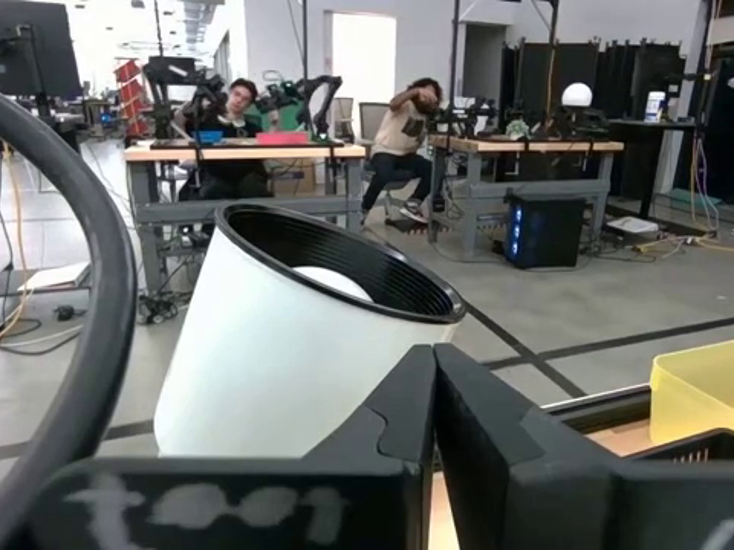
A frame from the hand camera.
[request] distance from camera to the spot at <597, 257>?
[A] 7.13 meters
[B] 13.83 meters
[C] 3.67 meters
[reply] [C]
[request] What's the distance from my viewpoint to the spot at <551, 361>?
[A] 6.17 meters
[B] 1.36 meters
[C] 3.73 meters
[D] 2.25 meters
[reply] [D]
[request] Has the spot at <555, 269> got more than 2.7 meters of space between it and the camera?
[A] No
[B] Yes
[reply] [B]
[request] The spot at <669, 202> vs the spot at <675, 61>: how much deeper into the scene is the first?
[A] 1.76 meters
[B] 0.94 meters
[reply] [A]
